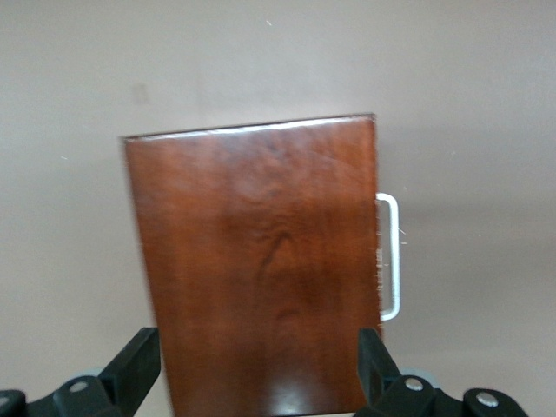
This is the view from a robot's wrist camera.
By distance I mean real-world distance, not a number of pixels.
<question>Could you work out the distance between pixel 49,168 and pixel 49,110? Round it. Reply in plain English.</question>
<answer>My estimate is 9 centimeters.</answer>
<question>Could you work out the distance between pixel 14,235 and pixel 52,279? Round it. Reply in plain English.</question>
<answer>My estimate is 10 centimeters.</answer>
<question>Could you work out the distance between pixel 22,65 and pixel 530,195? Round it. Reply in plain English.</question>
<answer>My estimate is 84 centimeters.</answer>
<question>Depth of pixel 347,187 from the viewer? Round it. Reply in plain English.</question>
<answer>35 centimeters or so.</answer>
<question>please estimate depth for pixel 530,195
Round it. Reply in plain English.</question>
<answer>Approximately 55 centimeters.</answer>
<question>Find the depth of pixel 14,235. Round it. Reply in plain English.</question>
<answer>Its depth is about 58 centimeters.</answer>
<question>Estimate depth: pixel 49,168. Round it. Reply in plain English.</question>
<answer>It's about 56 centimeters away.</answer>
